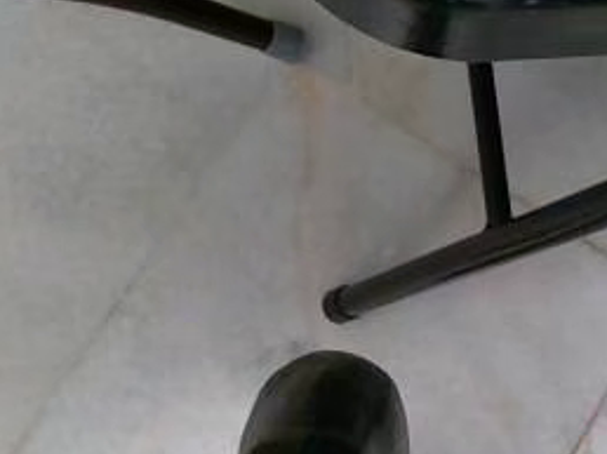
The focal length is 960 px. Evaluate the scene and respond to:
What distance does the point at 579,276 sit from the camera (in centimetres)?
63.9

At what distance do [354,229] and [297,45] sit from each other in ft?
0.437

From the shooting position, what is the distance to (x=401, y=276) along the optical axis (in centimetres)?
56.3

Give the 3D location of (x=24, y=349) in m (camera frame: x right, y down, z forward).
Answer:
(-0.181, 0.083, 0.663)

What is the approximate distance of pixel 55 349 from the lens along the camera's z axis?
661mm

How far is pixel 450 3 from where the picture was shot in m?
0.261

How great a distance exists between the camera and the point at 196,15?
25.54 inches

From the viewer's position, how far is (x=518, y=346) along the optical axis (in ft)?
2.086

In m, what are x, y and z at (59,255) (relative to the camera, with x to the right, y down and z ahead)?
(-0.159, 0.021, 0.674)

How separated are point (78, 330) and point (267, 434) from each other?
1.966 ft

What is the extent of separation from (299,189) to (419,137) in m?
0.090

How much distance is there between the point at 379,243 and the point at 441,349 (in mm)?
83

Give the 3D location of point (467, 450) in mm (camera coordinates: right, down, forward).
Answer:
(110, 151, 627)

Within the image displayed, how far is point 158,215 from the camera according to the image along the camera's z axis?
0.673 meters

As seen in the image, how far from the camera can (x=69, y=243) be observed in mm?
675

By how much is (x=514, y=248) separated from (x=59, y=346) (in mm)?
332

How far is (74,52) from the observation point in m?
0.700
